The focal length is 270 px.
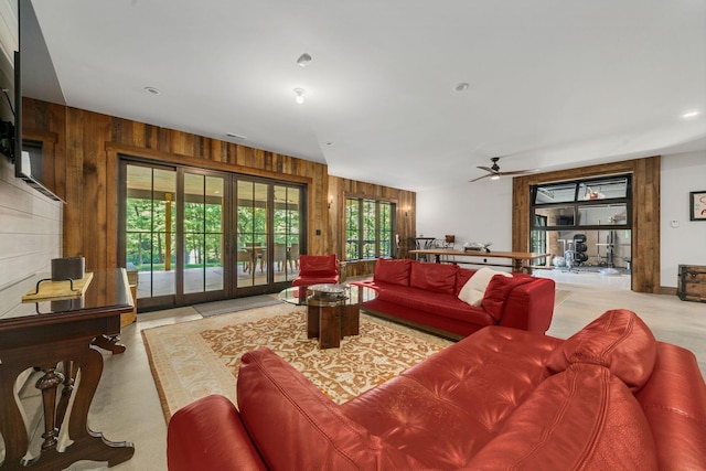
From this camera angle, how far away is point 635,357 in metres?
0.90

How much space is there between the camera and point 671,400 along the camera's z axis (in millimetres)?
747

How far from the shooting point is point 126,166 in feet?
12.7

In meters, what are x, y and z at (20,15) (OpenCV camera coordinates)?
(-2.20, -1.45, 1.81)

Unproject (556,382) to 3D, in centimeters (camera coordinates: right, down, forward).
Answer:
(64, 46, 86)

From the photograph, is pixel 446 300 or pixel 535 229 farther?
pixel 535 229

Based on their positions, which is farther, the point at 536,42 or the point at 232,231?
the point at 232,231

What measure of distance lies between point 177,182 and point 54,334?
3.50 metres

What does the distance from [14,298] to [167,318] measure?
7.53ft

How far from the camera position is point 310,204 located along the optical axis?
5.64 m

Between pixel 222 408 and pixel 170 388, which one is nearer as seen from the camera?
pixel 222 408

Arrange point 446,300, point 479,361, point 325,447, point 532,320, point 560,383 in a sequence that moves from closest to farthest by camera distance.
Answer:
point 325,447 < point 560,383 < point 479,361 < point 532,320 < point 446,300

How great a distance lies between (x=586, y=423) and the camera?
57 centimetres

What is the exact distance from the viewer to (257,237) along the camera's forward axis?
5039 millimetres

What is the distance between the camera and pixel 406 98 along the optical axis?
317cm

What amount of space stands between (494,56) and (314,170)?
12.8 ft

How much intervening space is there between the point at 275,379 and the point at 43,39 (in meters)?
3.38

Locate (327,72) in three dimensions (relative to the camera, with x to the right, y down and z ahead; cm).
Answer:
(-25, -156, 263)

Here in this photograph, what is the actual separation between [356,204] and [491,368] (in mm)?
6721

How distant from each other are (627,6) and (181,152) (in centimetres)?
504

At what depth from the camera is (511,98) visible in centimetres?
314

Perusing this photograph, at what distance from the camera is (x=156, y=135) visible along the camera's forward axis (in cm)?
396

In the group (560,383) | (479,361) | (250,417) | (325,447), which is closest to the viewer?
(325,447)
